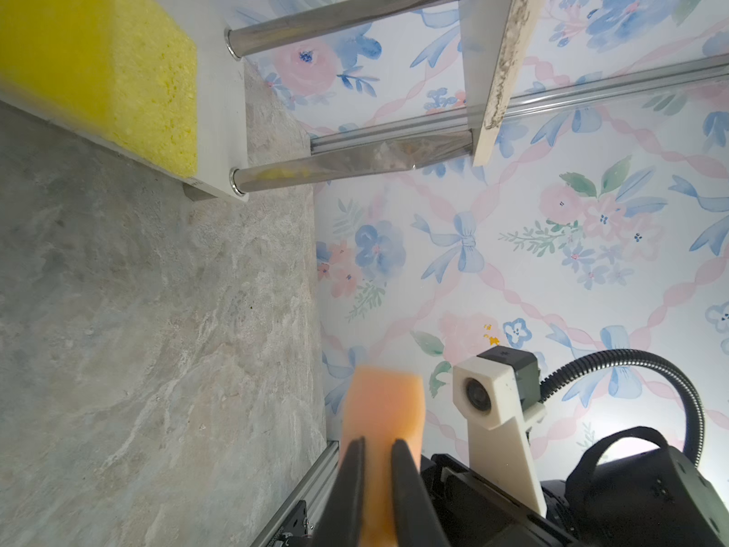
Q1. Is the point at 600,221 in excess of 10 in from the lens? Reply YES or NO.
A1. YES

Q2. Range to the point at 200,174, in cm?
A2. Roughly 31.3 cm from the viewpoint.

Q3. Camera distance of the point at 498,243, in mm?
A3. About 721 mm.

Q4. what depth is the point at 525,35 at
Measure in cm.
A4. Around 15.8 cm.

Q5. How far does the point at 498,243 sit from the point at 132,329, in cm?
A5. approx 69.6 cm

